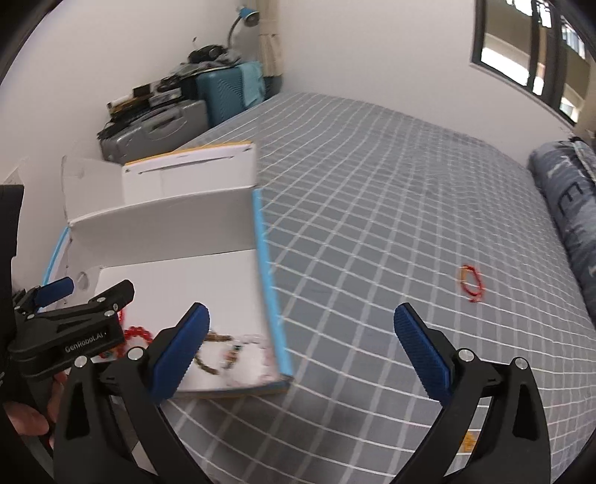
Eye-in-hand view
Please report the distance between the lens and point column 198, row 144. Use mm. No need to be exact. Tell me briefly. Its depth is about 675 mm.
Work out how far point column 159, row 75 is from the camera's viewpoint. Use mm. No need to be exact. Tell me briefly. About 676 mm from the camera.
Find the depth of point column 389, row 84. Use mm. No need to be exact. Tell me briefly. 852 mm, roughly.
